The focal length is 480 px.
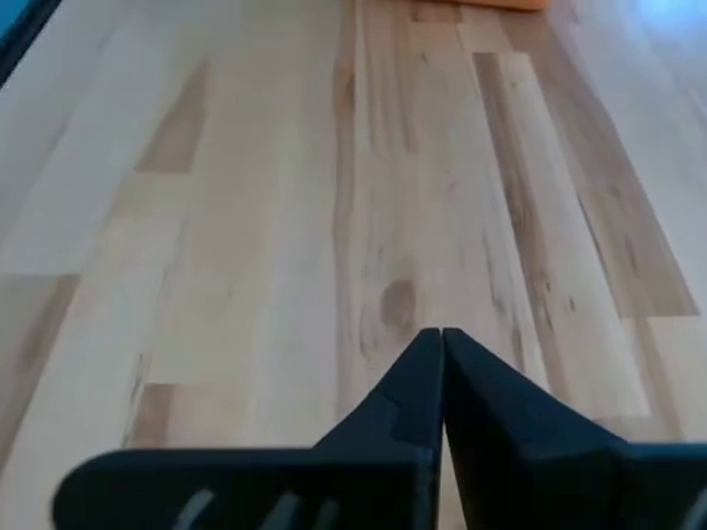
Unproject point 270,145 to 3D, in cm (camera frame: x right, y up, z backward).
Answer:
(-5.0, 7.3, -29.7)

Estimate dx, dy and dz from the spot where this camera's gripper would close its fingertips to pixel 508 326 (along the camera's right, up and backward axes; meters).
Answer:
(0.054, -0.011, -0.117)

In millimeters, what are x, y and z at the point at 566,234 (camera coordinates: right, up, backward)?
(118, 17, -255)

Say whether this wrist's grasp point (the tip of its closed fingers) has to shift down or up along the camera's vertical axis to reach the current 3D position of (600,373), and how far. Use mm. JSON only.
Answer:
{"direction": "down", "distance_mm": 32}

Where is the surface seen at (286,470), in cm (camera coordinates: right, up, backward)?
(-0.5, -1.5, -3.5)

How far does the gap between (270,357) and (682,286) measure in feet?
0.698

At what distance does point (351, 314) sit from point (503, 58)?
24.6 centimetres

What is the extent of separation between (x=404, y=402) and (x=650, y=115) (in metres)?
0.340

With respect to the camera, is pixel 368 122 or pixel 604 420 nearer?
pixel 604 420

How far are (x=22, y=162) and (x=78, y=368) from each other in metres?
0.144

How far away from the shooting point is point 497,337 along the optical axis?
22.1 centimetres

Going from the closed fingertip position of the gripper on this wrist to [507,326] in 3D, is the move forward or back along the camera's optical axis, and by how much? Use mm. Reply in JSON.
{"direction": "forward", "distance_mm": 117}

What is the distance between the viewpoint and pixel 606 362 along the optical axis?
8.37 inches

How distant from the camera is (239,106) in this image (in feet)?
1.044

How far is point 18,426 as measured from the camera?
205 millimetres

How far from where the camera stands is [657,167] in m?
0.285

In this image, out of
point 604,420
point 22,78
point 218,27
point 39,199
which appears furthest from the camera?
point 218,27

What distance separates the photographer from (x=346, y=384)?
8.28 inches

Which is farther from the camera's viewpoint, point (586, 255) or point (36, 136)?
point (36, 136)

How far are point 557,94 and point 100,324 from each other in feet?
1.032

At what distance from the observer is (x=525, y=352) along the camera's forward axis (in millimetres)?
217

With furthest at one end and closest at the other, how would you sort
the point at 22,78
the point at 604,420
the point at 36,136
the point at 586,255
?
the point at 22,78, the point at 36,136, the point at 586,255, the point at 604,420

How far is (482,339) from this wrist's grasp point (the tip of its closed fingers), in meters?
0.121

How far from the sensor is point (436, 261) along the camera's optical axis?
0.247 metres

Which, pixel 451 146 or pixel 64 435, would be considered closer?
pixel 64 435

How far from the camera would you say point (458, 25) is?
14.84 inches

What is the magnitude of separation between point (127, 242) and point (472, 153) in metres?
0.201
